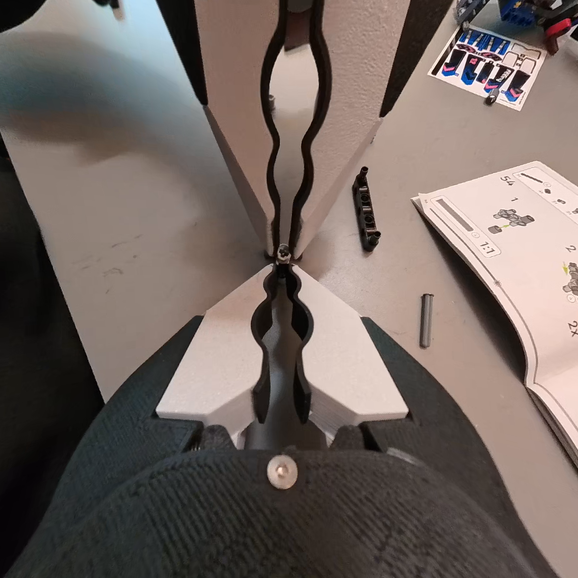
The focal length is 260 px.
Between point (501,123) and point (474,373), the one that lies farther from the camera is point (501,123).
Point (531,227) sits 0.165 m from the camera.
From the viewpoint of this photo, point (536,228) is 0.165 m away.
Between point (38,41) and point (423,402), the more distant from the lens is point (38,41).
